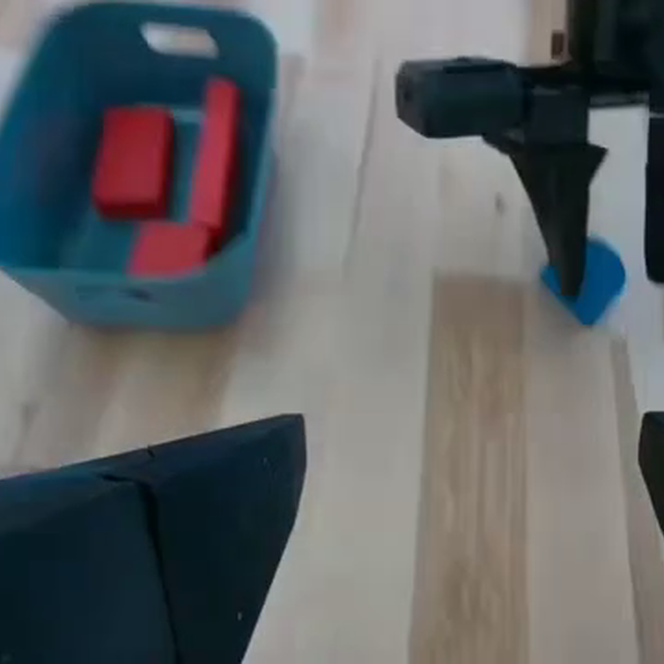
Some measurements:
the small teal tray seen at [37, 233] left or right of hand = left
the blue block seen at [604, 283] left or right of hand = right
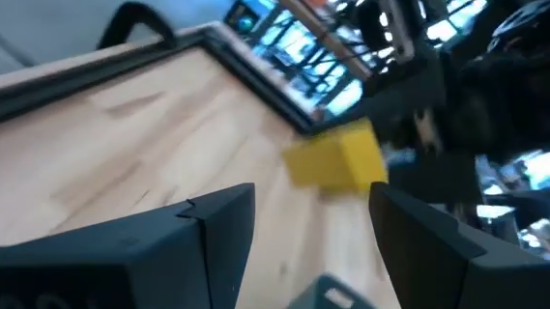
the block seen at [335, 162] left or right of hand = right
